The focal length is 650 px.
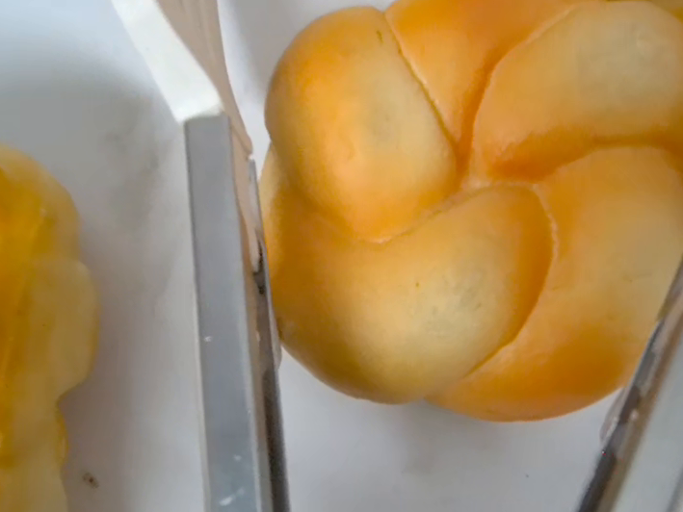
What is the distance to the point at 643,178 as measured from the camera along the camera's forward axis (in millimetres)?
119

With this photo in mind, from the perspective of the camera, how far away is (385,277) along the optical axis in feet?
0.390

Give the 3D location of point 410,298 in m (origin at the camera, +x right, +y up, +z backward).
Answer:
(0.012, -0.008, -0.117)

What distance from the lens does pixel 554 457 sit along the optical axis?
146 mm

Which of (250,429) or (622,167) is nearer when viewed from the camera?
(250,429)

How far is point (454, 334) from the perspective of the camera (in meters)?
0.115

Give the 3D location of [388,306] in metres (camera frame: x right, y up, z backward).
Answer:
(0.008, -0.009, -0.118)

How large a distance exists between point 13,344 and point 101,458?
4.3 centimetres

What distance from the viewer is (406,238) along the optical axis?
0.119m

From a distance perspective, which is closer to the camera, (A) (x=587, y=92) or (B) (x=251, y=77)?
(A) (x=587, y=92)

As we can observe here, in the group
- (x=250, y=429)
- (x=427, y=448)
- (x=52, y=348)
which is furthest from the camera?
(x=427, y=448)

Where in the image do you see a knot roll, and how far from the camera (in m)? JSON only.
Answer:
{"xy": [498, 192], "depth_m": 0.120}

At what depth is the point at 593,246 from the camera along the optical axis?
0.383 ft

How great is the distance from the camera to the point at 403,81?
0.401 ft

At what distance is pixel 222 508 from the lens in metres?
0.084

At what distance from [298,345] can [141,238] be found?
0.042 metres

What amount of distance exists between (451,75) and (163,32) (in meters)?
0.052

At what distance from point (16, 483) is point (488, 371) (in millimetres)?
82
